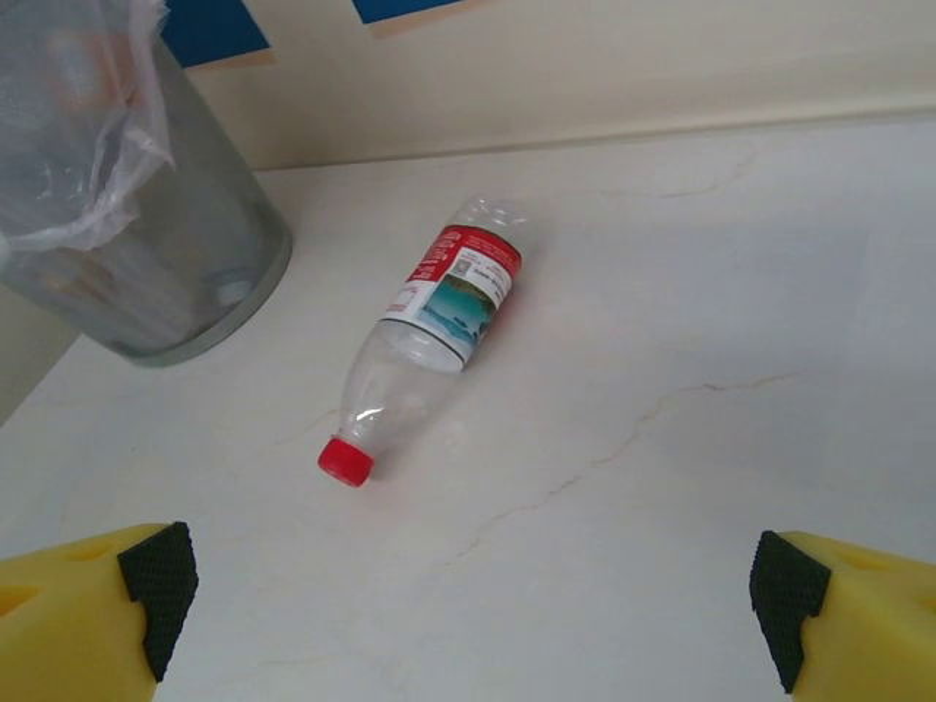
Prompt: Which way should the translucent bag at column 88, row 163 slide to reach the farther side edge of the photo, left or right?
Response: right

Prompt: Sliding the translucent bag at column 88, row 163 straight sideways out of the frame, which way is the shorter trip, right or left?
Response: left

